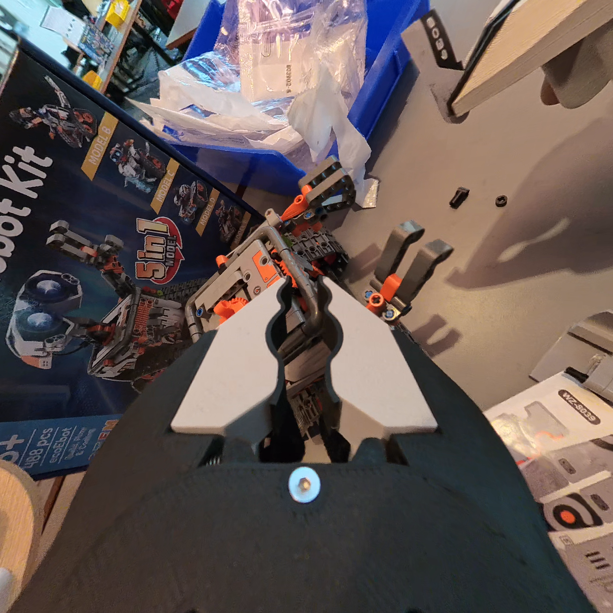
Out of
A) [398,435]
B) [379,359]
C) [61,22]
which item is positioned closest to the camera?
[398,435]

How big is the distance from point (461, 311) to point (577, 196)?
0.108 metres

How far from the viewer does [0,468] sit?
0.168m

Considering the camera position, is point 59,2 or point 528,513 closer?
point 528,513

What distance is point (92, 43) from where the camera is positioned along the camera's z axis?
2.919 m

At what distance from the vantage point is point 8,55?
14.539 ft

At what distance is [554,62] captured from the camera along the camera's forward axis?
0.101m

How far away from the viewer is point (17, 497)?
0.166 metres

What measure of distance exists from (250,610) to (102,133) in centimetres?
26.5

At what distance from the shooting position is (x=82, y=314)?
0.214m

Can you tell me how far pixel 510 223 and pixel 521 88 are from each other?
12.3cm

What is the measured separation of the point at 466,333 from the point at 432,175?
149 mm

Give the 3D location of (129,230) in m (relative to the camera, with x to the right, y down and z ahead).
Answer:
(-0.149, -0.064, 0.216)

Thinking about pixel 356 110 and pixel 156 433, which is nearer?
pixel 156 433

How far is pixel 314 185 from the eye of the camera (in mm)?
171

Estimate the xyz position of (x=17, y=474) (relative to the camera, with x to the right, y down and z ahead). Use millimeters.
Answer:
(-192, 112, 171)

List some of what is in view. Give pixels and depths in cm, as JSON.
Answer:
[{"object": "blue bin", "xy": [381, 66], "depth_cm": 23.5}, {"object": "dark blue kit box", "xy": [83, 232], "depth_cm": 19.7}]

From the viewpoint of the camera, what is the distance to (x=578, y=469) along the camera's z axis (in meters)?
0.142
